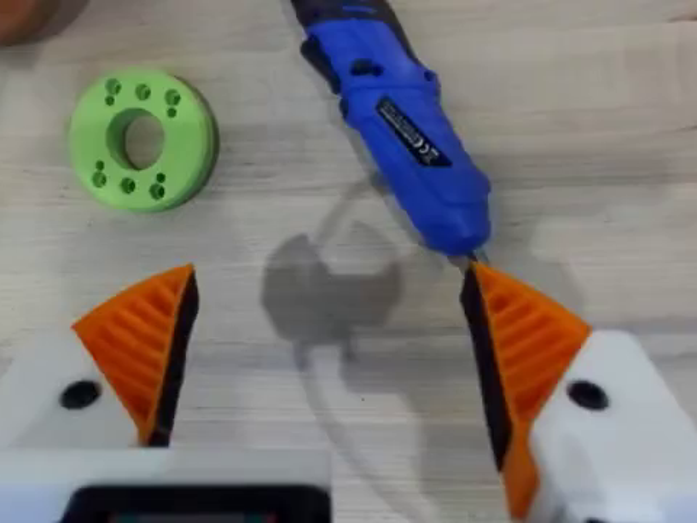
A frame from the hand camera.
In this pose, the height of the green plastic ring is 2.1 centimetres.
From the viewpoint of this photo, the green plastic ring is 32.7 centimetres away.
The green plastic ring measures 9.1 centimetres across.
